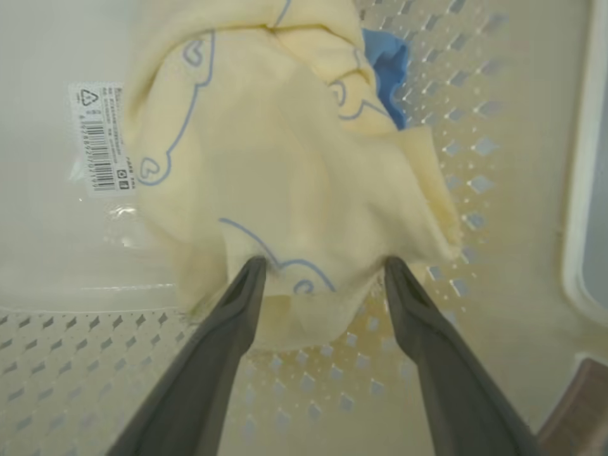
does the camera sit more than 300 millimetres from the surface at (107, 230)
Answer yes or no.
No.
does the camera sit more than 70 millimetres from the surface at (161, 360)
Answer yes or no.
Yes.
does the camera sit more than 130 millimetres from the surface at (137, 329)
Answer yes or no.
Yes.
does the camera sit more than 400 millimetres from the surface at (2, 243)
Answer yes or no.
No.
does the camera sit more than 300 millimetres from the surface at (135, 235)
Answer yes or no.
No.
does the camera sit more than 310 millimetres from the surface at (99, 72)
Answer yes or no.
No.
